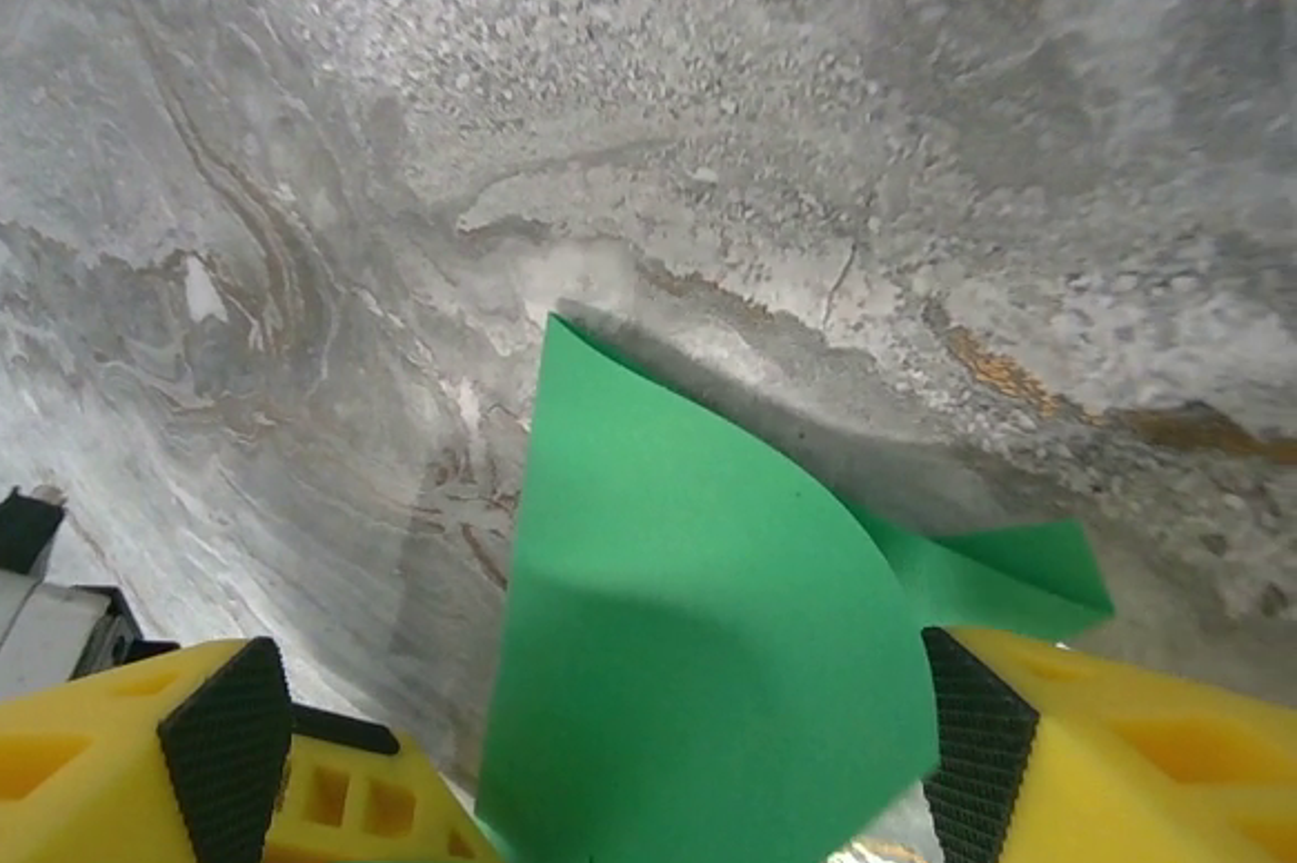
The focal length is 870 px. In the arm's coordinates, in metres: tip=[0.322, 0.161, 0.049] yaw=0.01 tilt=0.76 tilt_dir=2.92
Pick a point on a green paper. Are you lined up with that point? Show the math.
Green paper: pixel (710, 706)
Going straight down, the gripper lands at: (772, 550)
Error right in the image ≈ -0.008 m
Error up in the image ≈ -0.029 m
Image right, in the arm's axes = (cos(yaw), sin(yaw)) = (cos(0.01), sin(0.01)) = (1.000, 0.010)
Image up, in the arm's axes = (-sin(yaw), cos(yaw)) = (-0.010, 1.000)
Move = error right · image right + error up · image up = -0.008 · (1.000, 0.010) + (-0.029) · (-0.010, 1.000) = (-0.008, -0.029) m
Target = tip + move = (0.322, 0.161) + (-0.008, -0.029) = (0.314, 0.132) m
Distance to move = √((-0.008)² + (-0.029)²) = 0.030 m
Lined up (within 0.02 m)? 0.030 ≥ 0.02, so no
